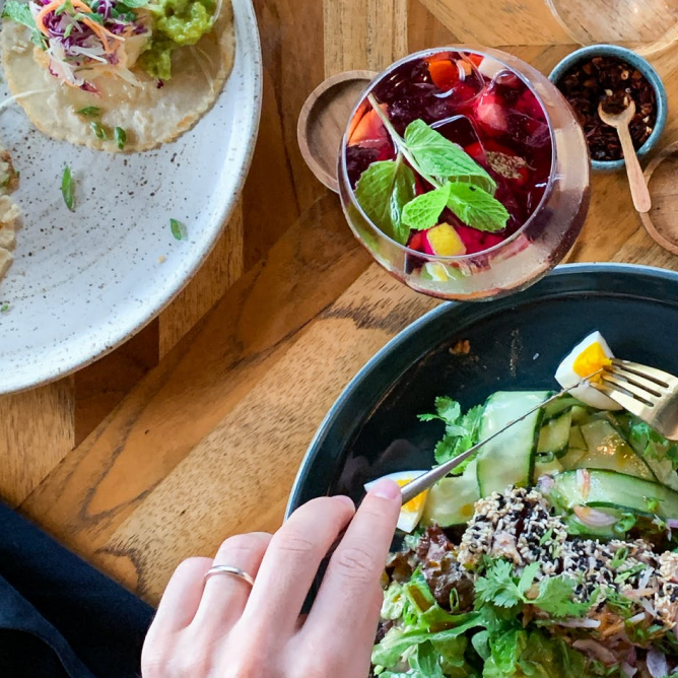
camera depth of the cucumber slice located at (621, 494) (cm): 43.5
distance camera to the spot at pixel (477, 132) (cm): 41.5
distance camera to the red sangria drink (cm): 38.6
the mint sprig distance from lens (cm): 38.9
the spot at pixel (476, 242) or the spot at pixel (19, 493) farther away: spot at pixel (19, 493)
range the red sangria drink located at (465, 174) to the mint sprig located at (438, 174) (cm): 1.0
